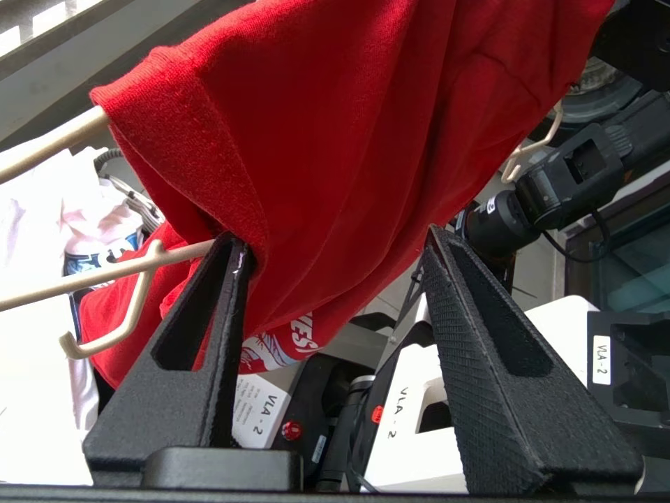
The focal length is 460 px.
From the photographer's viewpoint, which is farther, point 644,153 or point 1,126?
point 1,126

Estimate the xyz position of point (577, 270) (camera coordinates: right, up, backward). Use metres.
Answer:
(0.832, -0.066, -1.631)

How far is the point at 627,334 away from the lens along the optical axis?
357mm

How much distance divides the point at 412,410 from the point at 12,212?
530mm

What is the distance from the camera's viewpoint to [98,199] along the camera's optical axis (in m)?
0.573

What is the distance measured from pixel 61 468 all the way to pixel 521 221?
635 millimetres

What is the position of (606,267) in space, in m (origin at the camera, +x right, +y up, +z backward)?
(0.932, -0.057, -1.639)

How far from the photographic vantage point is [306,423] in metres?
0.695

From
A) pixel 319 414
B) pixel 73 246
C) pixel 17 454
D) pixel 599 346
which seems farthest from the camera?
pixel 319 414

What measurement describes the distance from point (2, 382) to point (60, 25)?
2.249ft

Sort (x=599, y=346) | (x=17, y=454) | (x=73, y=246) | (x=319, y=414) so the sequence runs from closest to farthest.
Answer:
(x=599, y=346) → (x=17, y=454) → (x=73, y=246) → (x=319, y=414)

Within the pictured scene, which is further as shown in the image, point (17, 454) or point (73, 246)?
point (73, 246)

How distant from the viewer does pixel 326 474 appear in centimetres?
65.8

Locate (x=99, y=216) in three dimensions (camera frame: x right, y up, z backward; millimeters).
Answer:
(-310, 47, -573)

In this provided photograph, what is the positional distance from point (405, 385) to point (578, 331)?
0.710 ft

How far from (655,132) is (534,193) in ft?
0.591

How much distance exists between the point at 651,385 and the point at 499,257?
0.383m

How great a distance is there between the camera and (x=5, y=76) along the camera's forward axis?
725 mm

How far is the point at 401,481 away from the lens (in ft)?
1.407

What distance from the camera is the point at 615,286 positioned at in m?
1.590

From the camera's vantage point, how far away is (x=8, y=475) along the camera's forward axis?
1.419 feet

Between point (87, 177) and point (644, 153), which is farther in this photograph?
point (87, 177)

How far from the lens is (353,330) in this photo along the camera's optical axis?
2.690 ft
